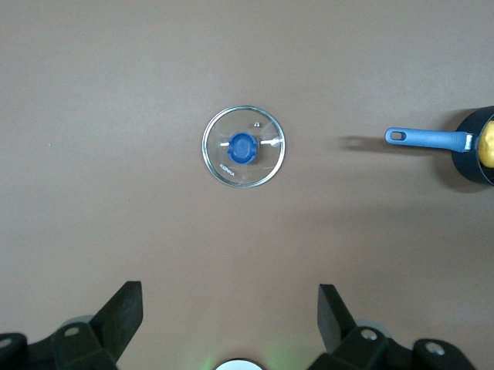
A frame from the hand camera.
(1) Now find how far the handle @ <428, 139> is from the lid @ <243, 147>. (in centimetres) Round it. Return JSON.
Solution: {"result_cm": 33}
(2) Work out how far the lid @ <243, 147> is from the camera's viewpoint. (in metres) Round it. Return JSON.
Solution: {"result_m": 0.58}
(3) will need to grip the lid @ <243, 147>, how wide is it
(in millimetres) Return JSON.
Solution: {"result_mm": 172}
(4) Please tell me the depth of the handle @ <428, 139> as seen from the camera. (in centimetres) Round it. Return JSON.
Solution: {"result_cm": 53}
